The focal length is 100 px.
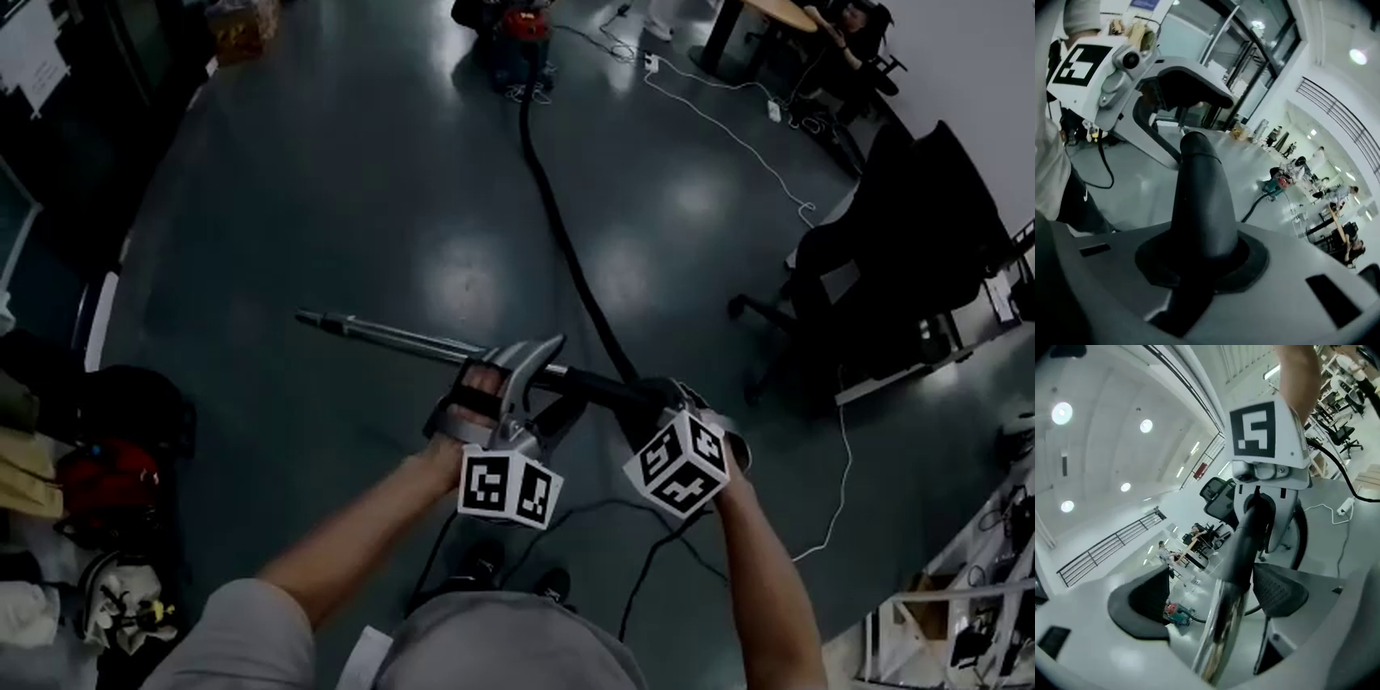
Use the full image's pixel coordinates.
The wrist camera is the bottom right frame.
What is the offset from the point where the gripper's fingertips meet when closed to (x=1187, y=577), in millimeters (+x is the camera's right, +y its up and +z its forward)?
(-653, -1842, 2847)

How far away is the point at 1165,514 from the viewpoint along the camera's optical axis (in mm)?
6304

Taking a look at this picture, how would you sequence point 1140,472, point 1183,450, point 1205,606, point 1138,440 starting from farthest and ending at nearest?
point 1183,450 → point 1140,472 → point 1138,440 → point 1205,606

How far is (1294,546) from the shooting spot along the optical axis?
938 mm

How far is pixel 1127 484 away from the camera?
440.2 cm

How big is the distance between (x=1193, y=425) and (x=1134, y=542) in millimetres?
8157

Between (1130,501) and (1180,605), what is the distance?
666.3 cm

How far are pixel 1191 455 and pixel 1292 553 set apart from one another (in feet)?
33.711

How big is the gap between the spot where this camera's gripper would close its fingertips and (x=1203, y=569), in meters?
3.311

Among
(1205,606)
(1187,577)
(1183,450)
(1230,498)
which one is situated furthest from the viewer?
(1183,450)

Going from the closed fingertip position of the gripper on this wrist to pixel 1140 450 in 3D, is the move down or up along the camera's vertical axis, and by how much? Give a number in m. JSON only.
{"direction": "up", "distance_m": 3.652}

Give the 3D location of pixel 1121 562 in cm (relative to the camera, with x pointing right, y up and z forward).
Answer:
(-368.1, -192.8, 345.9)

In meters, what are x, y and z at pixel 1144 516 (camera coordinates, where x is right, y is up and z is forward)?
(-3.889, 0.047, 5.773)

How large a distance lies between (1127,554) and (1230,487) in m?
5.126

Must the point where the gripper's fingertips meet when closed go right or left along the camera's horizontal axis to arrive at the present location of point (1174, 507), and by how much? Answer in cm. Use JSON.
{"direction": "left", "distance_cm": 197.4}

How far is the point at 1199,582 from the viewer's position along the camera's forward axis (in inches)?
97.18

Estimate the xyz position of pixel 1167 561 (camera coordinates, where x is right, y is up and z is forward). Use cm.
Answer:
(-124.2, -134.4, 292.3)

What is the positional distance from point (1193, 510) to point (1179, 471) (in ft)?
19.830

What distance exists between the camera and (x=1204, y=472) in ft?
20.633

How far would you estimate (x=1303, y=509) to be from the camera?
1132 millimetres

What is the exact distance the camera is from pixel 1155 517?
6375 mm

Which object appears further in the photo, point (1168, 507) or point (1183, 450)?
point (1183, 450)

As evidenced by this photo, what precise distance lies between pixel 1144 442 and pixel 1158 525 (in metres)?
4.762

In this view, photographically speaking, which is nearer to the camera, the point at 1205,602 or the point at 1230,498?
the point at 1230,498

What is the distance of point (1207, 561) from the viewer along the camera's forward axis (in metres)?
3.320

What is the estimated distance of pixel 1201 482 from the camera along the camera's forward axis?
4.935m

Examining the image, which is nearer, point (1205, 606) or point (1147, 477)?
point (1205, 606)
